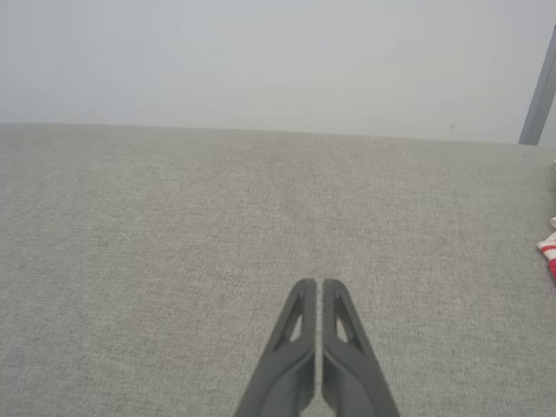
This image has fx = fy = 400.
is the surface at (170, 352) nearer to camera compared to the surface at (510, 198) Answer: Yes
What is the depth value of the surface at (374, 164)? Answer: Approx. 0.348 metres
Tell me whether the surface at (174, 191) is closer to the camera than the surface at (310, 66). Answer: Yes
Between the surface at (452, 407) and the surface at (502, 292), which is further from where the shot was taken? Answer: The surface at (502, 292)
Taking depth into account, what's the distance between the surface at (170, 352) and the surface at (452, 407)? Answer: Approx. 0.135 metres
